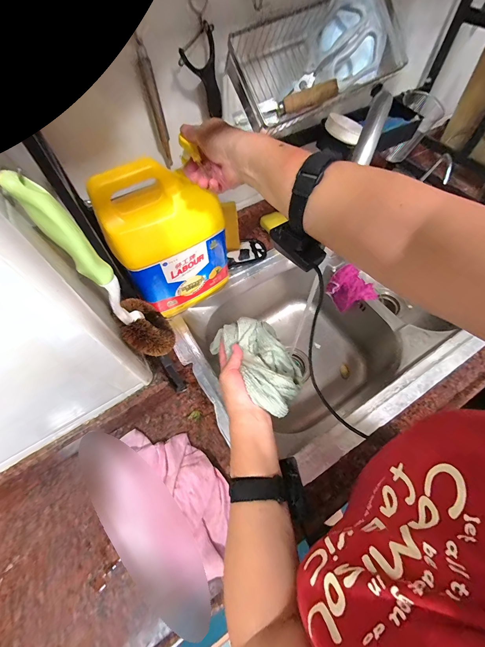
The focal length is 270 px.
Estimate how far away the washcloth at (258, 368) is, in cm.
42.1
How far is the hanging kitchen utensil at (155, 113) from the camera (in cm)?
42.5
